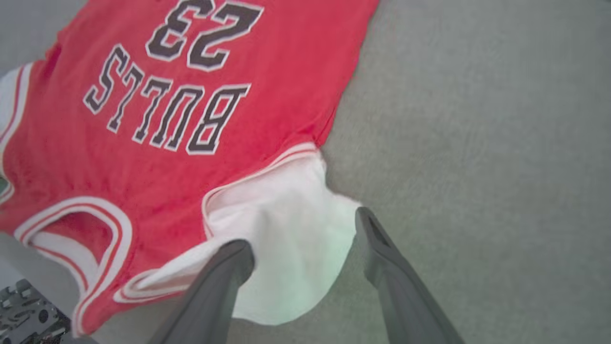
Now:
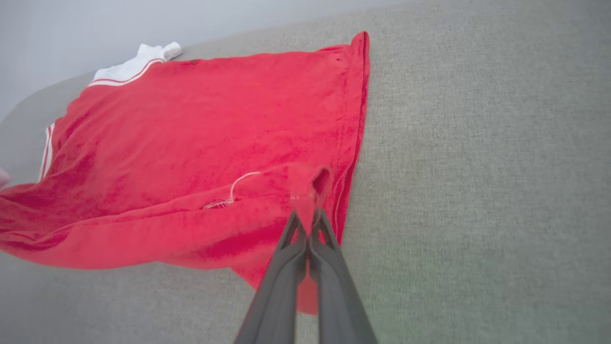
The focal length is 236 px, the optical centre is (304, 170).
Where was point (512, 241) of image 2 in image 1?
[555, 269]
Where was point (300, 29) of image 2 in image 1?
out of view
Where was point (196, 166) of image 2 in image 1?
[255, 86]
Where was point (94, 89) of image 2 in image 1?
out of view
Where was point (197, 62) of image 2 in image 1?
out of view
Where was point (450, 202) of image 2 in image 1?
[513, 214]
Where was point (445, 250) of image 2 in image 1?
[491, 256]
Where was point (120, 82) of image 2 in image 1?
out of view
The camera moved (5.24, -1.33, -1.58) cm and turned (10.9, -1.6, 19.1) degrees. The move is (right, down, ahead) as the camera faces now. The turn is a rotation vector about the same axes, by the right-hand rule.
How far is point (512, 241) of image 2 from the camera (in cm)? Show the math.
In image 1: (555, 269)
Lens distortion: too large to triangulate
Depth by eye ≈ 15.1 cm
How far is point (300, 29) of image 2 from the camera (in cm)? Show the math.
In image 1: out of view, so can't triangulate
Depth by eye ≈ 29.3 cm
